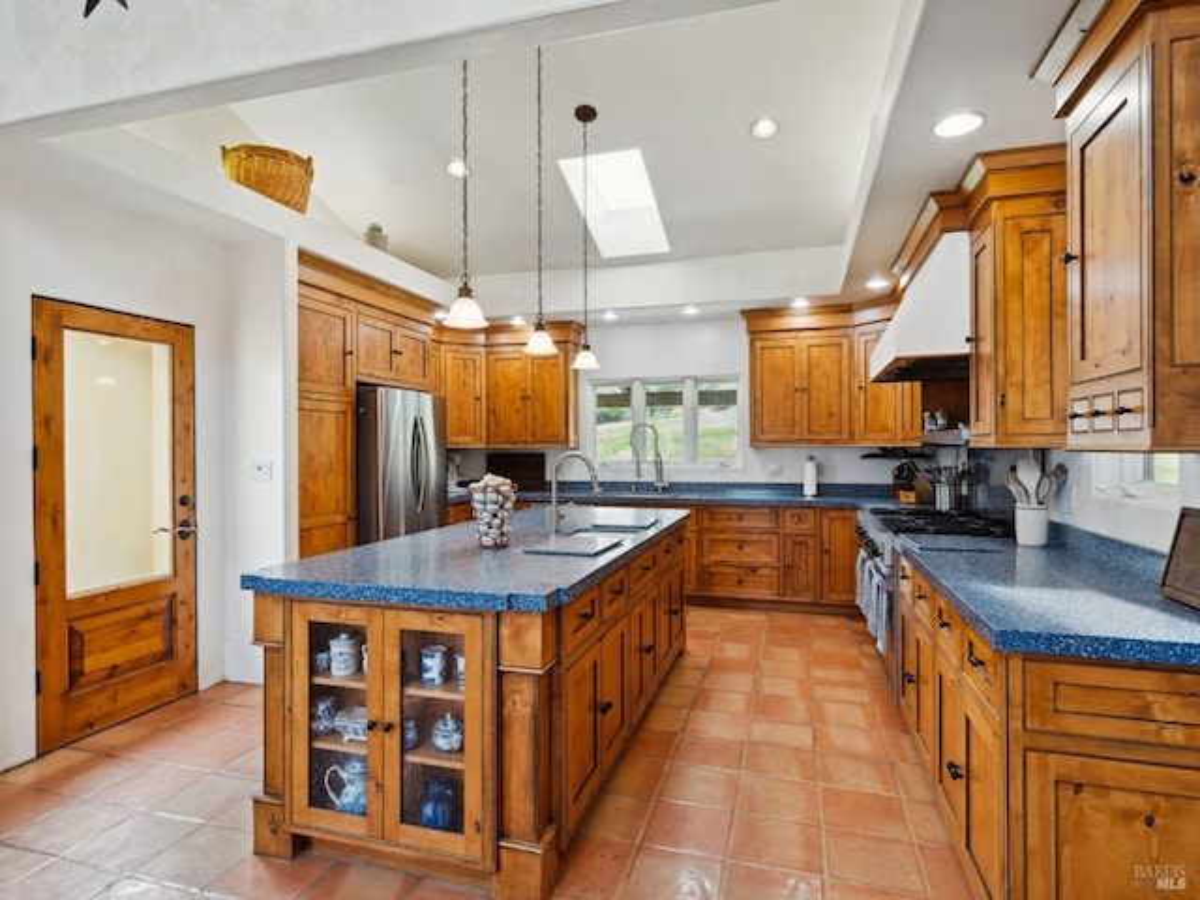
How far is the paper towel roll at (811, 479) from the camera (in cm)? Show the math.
Endpoints: (810, 455), (810, 498)
Physical size ~ 36.6 cm
Size in the image = 498 - 455 = 43 px
Focal length ~ 640 px
Distance = focal length * physical size / size in the image = 640 * 36.6 / 43 = 544.7 cm
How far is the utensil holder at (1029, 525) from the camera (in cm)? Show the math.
Endpoints: (1031, 504), (1031, 547)
Physical size ~ 18.3 cm
Size in the image = 547 - 504 = 43 px
Distance = focal length * physical size / size in the image = 640 * 18.3 / 43 = 272.4 cm
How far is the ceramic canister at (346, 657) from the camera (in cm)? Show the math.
Endpoints: (344, 632), (344, 678)
Physical size ~ 14.4 cm
Size in the image = 678 - 632 = 46 px
Distance = focal length * physical size / size in the image = 640 * 14.4 / 46 = 200.3 cm
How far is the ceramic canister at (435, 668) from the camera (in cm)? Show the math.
Endpoints: (433, 644), (433, 686)
Physical size ~ 12.9 cm
Size in the image = 686 - 644 = 42 px
Distance = focal length * physical size / size in the image = 640 * 12.9 / 42 = 196.6 cm
